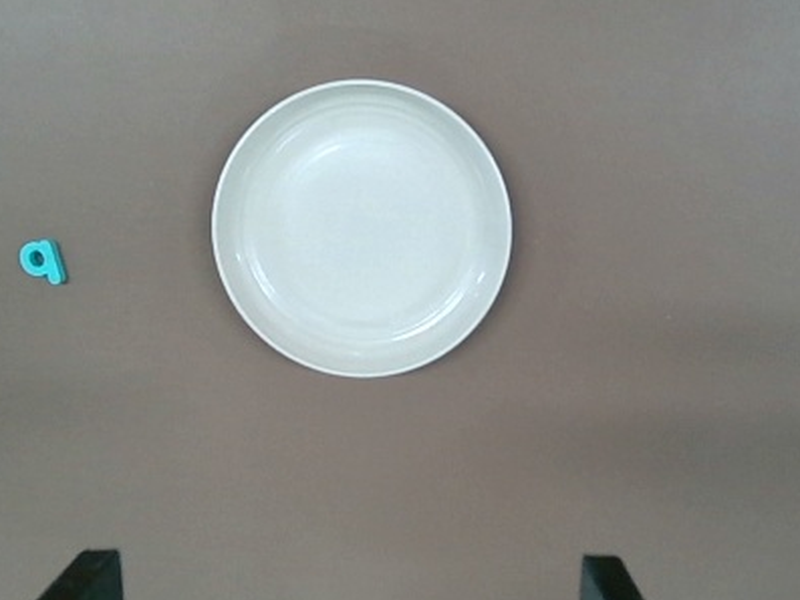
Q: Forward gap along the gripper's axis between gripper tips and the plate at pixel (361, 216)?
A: Ignoring sideways offset, the plate at pixel (361, 216) is ahead of the fingertips along the gripper's pointing direction by 381 millimeters.
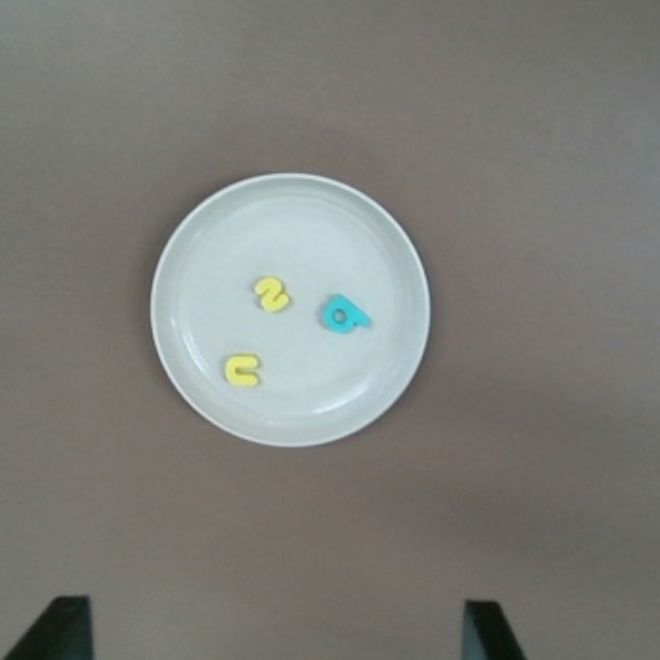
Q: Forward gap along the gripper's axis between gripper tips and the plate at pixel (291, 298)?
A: Ignoring sideways offset, the plate at pixel (291, 298) is ahead of the fingertips along the gripper's pointing direction by 383 millimeters.
